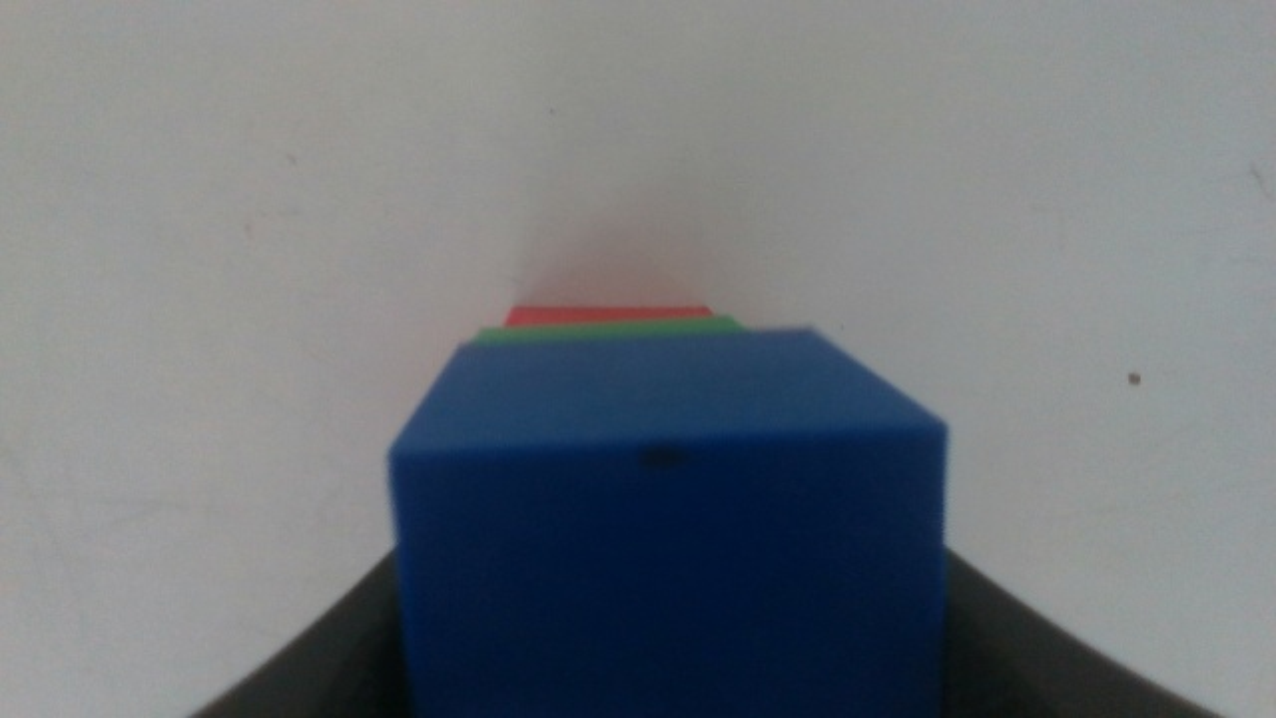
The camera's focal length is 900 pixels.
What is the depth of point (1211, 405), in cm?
23.6
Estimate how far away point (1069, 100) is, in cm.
22.4
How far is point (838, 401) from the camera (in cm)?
11.0
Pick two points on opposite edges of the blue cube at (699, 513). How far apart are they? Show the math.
Actual size ≈ 5.8 cm
Edge pixels: (393, 513), (944, 513)
Size in pixels = 944 - 393 = 551 px
